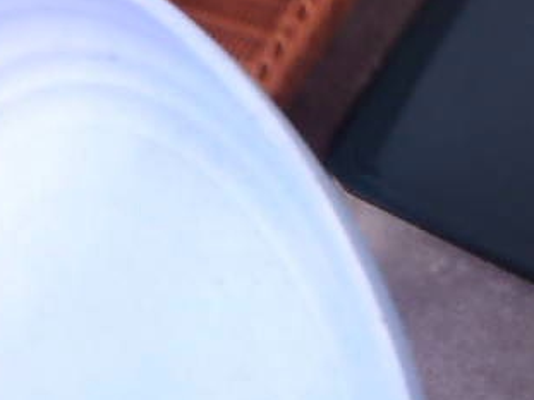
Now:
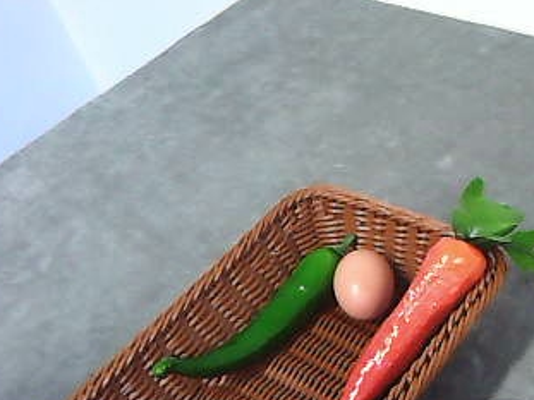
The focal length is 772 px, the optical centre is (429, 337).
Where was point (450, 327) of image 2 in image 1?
out of view
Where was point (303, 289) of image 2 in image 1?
out of view
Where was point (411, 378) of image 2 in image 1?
out of view
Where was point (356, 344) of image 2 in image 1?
out of view
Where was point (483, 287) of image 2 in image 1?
out of view
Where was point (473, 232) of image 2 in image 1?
out of view
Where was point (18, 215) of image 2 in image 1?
out of view
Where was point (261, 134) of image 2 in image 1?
out of view
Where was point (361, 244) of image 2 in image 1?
out of view
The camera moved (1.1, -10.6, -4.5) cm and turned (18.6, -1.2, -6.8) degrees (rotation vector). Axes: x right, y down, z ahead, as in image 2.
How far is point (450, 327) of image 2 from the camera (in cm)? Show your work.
In image 1: out of view, so can't triangulate
Depth ≈ 47.0 cm
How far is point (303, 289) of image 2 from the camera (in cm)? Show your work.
In image 1: out of view, so can't triangulate
Depth ≈ 54.8 cm
